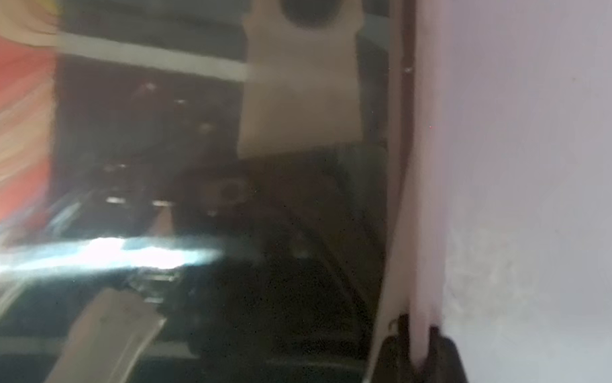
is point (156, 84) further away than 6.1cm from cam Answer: yes
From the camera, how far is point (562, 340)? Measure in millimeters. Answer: about 101mm
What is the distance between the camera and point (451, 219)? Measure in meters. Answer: about 0.090m
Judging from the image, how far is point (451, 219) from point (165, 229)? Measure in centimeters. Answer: about 5.3cm
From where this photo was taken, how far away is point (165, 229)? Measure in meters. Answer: about 0.091m
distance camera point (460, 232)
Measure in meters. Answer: about 0.091m
